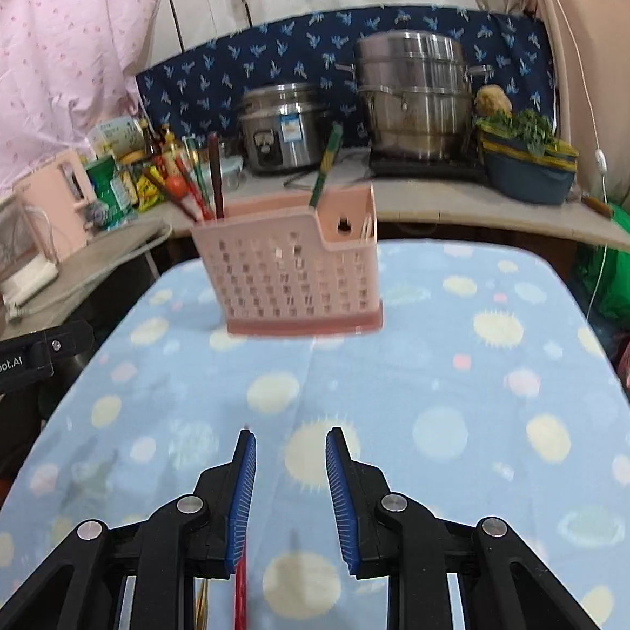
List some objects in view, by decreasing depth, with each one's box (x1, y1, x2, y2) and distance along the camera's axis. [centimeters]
- white plastic container: [202, 156, 244, 198]; 75.3 cm
- green can: [85, 156, 132, 230]; 70.3 cm
- silver rice cooker: [238, 83, 329, 173]; 70.3 cm
- blue basket: [483, 150, 575, 205]; 47.5 cm
- green leafy vegetable: [479, 109, 558, 157]; 39.3 cm
- pink plastic basket: [191, 185, 383, 337]; 32.0 cm

